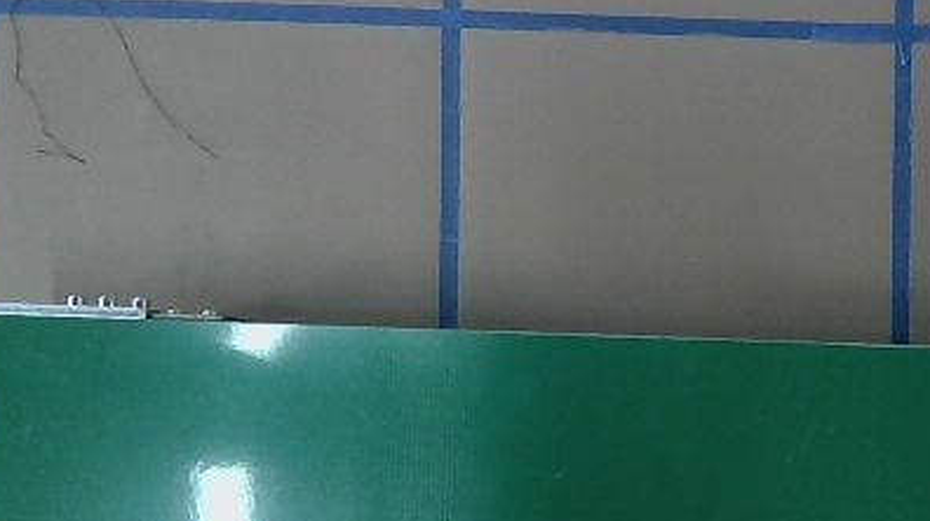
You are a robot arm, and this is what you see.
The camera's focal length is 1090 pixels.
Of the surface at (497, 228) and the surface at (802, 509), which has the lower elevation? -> surface at (497, 228)
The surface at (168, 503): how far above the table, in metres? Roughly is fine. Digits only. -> 0.07
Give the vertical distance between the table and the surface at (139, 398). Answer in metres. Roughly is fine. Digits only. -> 0.07
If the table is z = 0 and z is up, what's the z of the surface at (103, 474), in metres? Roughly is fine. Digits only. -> 0.07
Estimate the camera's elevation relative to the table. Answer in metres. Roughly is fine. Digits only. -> 0.57
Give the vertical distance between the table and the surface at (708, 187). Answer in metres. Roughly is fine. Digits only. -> 0.00
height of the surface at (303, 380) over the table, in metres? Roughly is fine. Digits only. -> 0.07
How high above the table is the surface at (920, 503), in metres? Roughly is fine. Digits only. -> 0.08
